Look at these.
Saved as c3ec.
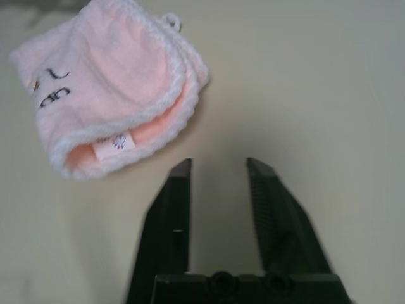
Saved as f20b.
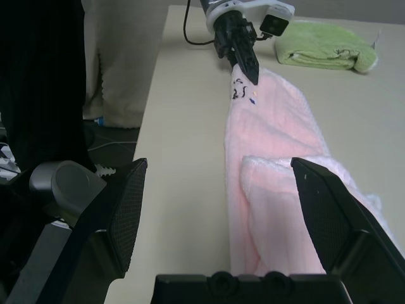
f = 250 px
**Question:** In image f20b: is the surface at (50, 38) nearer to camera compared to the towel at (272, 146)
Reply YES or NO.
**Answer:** NO

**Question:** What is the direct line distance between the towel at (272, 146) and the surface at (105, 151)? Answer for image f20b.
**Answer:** roughly 127.1 centimeters

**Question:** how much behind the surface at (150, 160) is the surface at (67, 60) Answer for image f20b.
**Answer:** Approximately 38.4 centimeters.

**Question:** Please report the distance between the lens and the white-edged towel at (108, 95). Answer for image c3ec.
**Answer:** 17.1 centimeters from the camera.

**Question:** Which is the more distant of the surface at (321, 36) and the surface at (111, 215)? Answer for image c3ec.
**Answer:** Probably the surface at (321, 36).

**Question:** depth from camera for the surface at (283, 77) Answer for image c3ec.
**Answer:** Close to 19.4 centimeters.

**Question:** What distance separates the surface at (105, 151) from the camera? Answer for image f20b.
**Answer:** The depth is 139.8 centimeters.

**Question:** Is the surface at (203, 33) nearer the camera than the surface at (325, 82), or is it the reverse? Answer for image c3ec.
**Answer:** The surface at (325, 82) is nearer the lens.

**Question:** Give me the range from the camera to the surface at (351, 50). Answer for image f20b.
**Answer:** 43.1 centimeters.

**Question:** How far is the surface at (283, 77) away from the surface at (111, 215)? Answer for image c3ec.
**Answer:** They're about 16.4 centimeters apart.

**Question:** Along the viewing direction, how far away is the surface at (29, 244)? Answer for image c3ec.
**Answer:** The camera is 17.5 centimeters from the surface at (29, 244).

